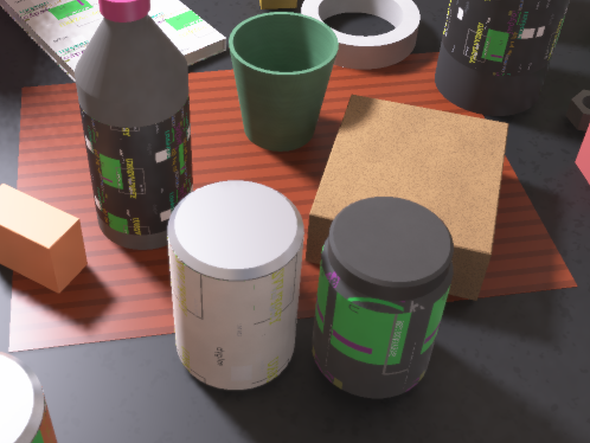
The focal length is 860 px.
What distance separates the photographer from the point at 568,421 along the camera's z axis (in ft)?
1.700

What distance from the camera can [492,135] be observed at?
0.622 metres

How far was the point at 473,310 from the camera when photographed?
1.874ft

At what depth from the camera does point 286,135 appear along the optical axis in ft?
2.149

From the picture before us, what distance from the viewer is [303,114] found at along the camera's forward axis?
642mm

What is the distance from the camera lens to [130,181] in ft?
1.785

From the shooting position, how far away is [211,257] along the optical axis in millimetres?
444

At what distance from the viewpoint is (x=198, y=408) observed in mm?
508

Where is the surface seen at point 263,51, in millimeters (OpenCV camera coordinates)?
(-25, -133, 671)

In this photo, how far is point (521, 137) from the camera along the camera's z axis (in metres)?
0.696

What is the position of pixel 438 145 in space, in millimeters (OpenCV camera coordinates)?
(101, -54, 612)
